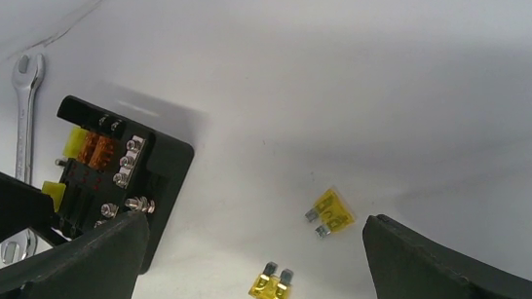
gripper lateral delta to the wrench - Left: 172 mm.
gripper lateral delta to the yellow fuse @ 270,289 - Right: 9 mm.
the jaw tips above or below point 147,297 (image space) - Above.
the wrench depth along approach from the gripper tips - 55 mm.
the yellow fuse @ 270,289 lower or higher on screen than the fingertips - Lower.
